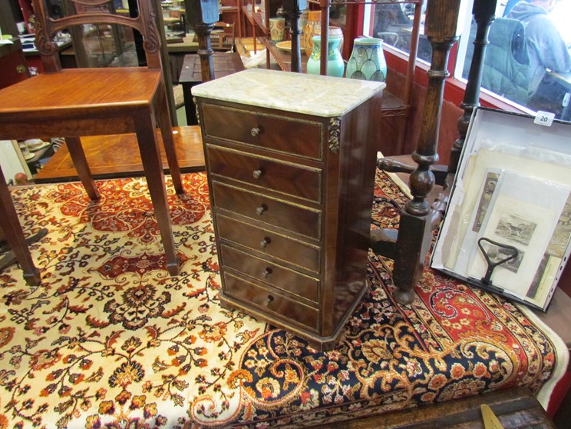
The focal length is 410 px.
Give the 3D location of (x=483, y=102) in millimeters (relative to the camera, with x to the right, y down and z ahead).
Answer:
(751, -423, 1554)

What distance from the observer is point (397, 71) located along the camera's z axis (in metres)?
2.10

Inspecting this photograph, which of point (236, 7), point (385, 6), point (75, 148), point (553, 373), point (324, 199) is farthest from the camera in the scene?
point (236, 7)

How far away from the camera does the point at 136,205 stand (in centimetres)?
177

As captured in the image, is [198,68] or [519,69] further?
[198,68]

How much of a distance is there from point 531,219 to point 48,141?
313cm

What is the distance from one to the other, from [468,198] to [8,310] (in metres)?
1.41

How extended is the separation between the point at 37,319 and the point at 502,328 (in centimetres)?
130

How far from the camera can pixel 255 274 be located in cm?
108

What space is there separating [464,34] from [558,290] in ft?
3.49

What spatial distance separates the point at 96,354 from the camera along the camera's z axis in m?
1.07

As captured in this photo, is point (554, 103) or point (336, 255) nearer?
point (336, 255)

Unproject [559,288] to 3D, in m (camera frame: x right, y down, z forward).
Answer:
(0.83, 0.22, 1.24)

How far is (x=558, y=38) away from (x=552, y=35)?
0.09 feet

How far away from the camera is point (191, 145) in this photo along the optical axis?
2.27 meters

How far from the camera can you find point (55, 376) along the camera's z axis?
3.31 feet

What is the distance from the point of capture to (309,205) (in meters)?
0.89

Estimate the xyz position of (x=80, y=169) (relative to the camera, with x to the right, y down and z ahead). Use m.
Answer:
(-0.85, -0.19, 1.71)

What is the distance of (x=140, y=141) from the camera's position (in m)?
1.15

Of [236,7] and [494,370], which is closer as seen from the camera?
[494,370]

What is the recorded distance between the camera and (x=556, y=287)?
1.14m

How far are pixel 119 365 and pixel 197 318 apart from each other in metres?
0.23

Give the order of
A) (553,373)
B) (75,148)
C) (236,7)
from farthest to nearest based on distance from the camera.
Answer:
(236,7)
(75,148)
(553,373)
